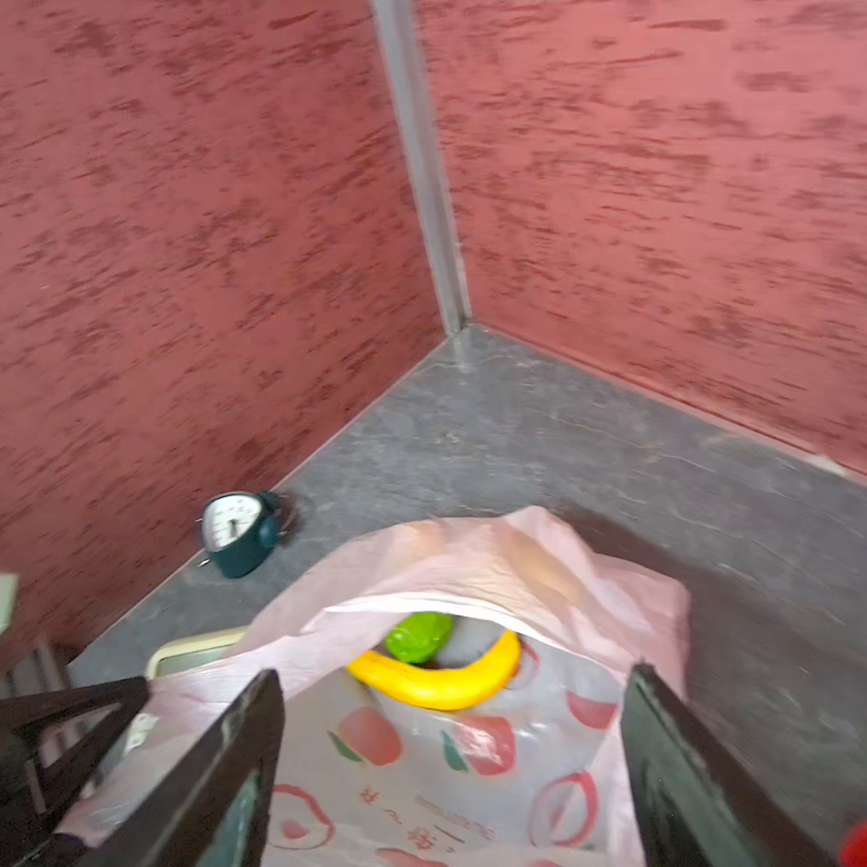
Operator: How far sideways must you move the gripper to be aligned with the green fruit at column 417, row 636, in millimetres?
Robot: 22 millimeters left
Operator: Determine if the end effector, advanced 140 millimeters along its pointing direction, would still be short of the green fruit at column 417, row 636. Write 1 for yes and 0 for no.
Robot: 1
Operator: I'm teleoperating. How do I nudge the gripper in its own frame to get to the plastic bag at column 494, row 784, in millimetres?
Robot: 44 millimeters right; 351 millimeters down; 175 millimeters forward
